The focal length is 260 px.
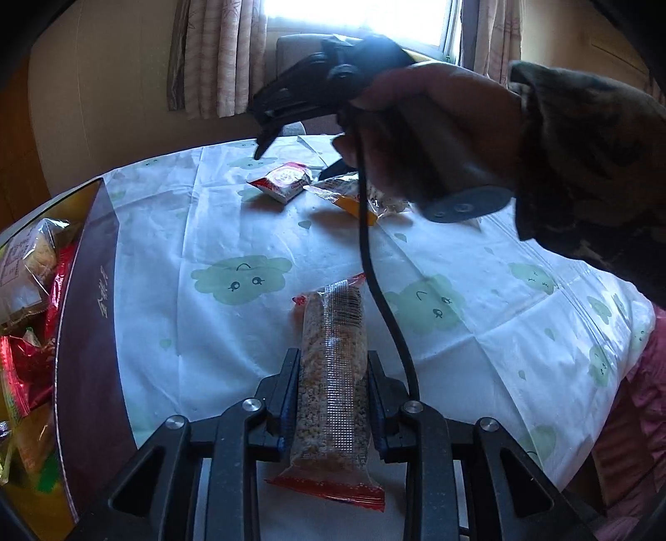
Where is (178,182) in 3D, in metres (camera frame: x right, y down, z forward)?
(-0.181, -0.129, 0.246)

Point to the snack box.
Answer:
(88, 333)

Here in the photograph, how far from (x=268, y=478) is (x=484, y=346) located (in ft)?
0.47

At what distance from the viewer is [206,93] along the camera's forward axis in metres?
0.66

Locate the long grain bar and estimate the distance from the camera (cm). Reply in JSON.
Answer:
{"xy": [333, 375], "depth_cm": 9.2}

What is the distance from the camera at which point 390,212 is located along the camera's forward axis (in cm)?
23.3

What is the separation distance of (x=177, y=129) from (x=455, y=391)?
1389 millimetres

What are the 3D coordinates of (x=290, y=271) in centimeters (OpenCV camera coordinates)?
(-2.6, -1.2, 16.8)

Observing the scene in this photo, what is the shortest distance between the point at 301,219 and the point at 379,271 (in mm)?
83

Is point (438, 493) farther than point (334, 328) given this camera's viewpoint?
No

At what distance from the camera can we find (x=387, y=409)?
7.4 centimetres

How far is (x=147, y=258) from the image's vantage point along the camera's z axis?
158 millimetres

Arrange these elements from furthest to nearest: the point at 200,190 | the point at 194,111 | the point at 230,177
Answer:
the point at 194,111 > the point at 230,177 > the point at 200,190

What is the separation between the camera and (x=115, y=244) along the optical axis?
0.537 feet

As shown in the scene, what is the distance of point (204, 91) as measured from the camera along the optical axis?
649 millimetres

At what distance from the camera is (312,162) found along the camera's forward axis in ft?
1.00

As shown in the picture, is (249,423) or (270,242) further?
(270,242)

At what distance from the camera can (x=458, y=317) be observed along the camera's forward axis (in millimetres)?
153

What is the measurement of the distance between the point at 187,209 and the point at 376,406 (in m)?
0.23
